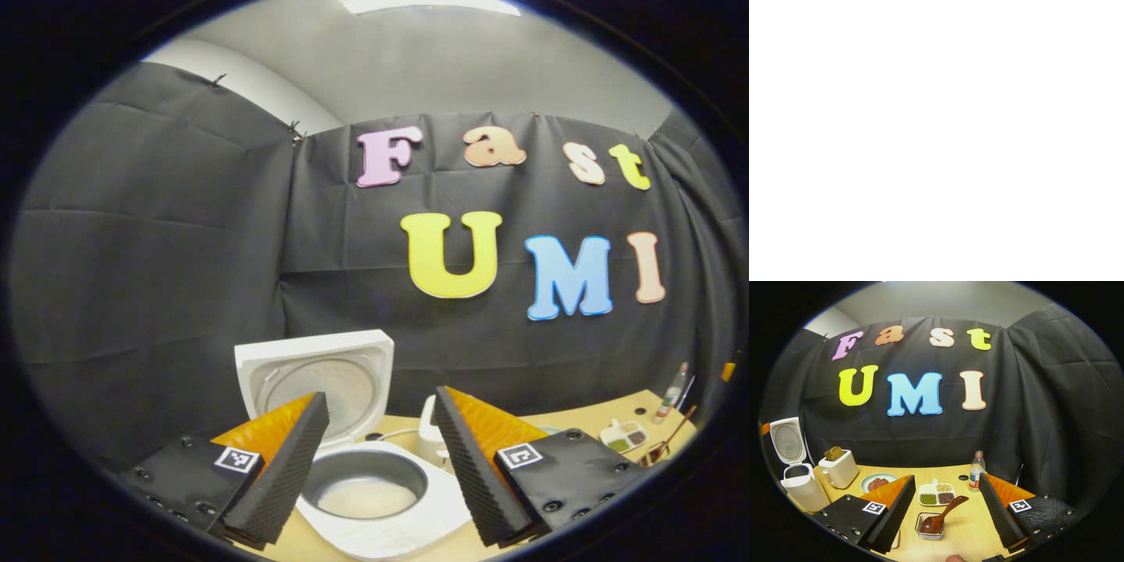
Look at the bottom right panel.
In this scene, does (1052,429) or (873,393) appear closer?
(1052,429)

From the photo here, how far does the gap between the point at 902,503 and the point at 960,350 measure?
3.162 ft

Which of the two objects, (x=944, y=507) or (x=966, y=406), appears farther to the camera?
(x=966, y=406)

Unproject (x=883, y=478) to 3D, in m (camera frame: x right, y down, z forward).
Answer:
(-0.272, 0.320, 0.524)

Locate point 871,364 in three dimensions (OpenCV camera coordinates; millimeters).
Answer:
(-456, -448, 705)

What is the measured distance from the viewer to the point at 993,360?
0.770m

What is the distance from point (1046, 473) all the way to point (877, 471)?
0.958 m

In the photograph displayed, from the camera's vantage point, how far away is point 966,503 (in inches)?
14.67

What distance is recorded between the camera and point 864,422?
2.407 ft

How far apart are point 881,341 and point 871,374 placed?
0.340m

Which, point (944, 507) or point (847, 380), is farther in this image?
point (847, 380)

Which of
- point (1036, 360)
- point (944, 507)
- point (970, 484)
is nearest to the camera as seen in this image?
point (944, 507)

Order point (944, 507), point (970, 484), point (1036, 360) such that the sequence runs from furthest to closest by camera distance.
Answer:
1. point (1036, 360)
2. point (970, 484)
3. point (944, 507)

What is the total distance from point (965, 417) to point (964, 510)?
0.599m

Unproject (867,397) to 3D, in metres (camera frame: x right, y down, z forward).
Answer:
(-0.446, -0.173, 0.717)

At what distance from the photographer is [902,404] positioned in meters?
0.758

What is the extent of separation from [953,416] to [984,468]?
431mm

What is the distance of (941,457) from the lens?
790 mm

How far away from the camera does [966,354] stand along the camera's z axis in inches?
29.96

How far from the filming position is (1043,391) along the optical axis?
1.791 ft

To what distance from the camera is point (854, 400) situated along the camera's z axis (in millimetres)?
704

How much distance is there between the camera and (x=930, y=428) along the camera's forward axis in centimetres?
77.4

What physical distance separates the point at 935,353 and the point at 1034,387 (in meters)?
0.706
